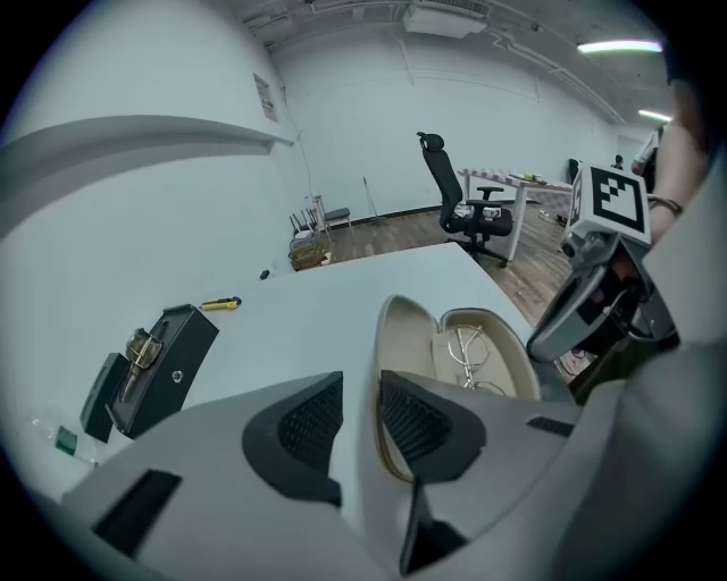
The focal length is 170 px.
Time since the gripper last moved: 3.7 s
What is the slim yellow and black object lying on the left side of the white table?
It looks like a utility knife.
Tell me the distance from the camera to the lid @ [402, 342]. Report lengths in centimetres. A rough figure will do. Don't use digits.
fourteen centimetres
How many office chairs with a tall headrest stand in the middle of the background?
There is one.
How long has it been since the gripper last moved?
It has been 3.7 seconds since the gripper last moved.
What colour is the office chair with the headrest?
The office chair is black.
